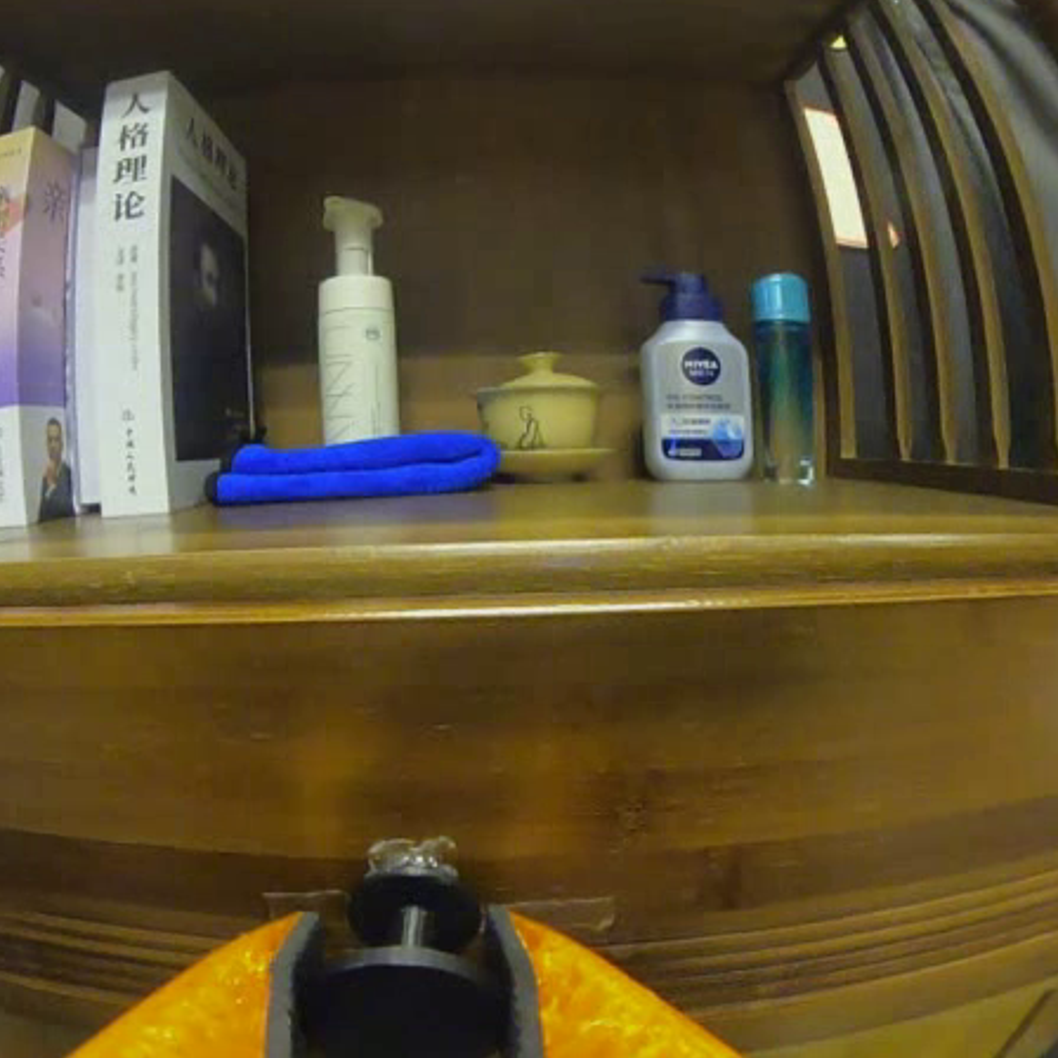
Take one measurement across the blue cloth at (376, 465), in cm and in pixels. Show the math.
Physical size ≈ 13.3 cm
Edge pixels: (219, 475), (497, 458)
Apparent size = √((497 − 219)² + (475 − 458)²) = 279 px
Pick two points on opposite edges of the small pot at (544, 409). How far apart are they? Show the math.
Physical size ≈ 6.7 cm
Edge pixels: (478, 401), (598, 401)
Apparent size = 598 − 478 = 120 px
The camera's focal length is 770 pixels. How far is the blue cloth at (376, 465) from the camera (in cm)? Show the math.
Depth = focal length × physical size / apparent size = 770 × 13.3 / 279 = 36.7 cm
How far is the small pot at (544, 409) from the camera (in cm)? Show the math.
Depth = focal length × physical size / apparent size = 770 × 6.7 / 120 = 43.0 cm
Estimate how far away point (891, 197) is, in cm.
33.3
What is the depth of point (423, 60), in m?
0.42
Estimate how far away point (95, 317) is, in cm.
31.0
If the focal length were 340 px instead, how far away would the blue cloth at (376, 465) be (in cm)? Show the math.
Depth = focal length × physical size / apparent size = 340 × 13.3 / 279 = 16.2 cm
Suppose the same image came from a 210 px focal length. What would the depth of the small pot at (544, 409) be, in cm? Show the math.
Depth = focal length × physical size / apparent size = 210 × 6.7 / 120 = 11.7 cm
